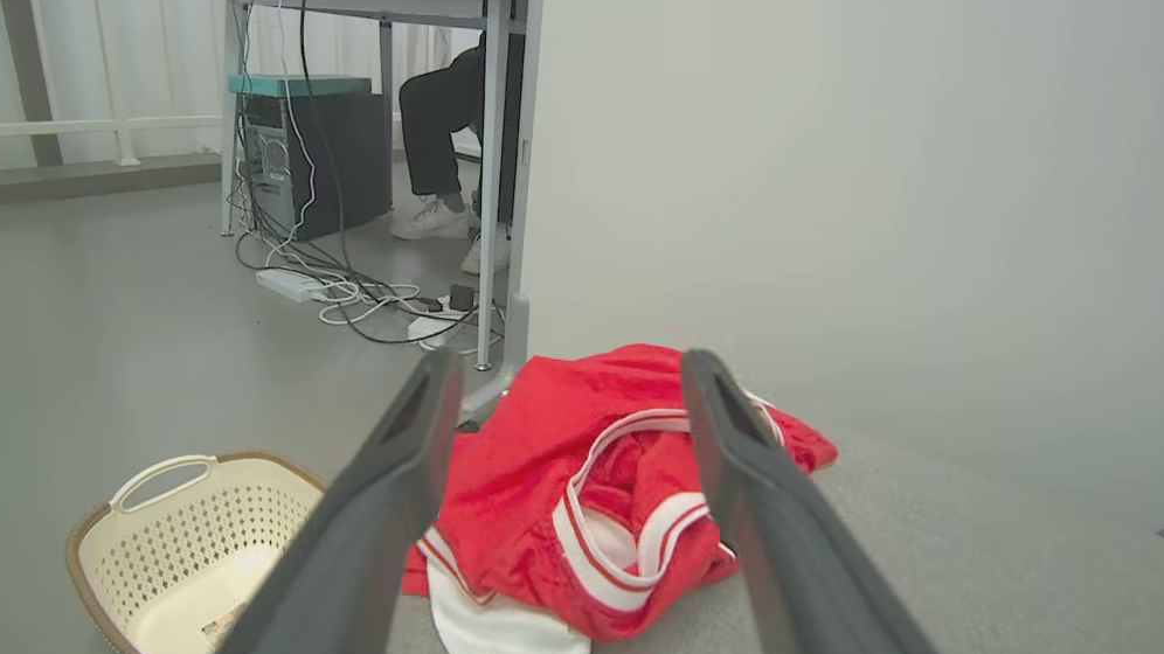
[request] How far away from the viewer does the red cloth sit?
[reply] ~27 cm
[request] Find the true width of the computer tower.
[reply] ~47 cm
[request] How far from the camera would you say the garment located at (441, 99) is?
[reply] ~170 cm
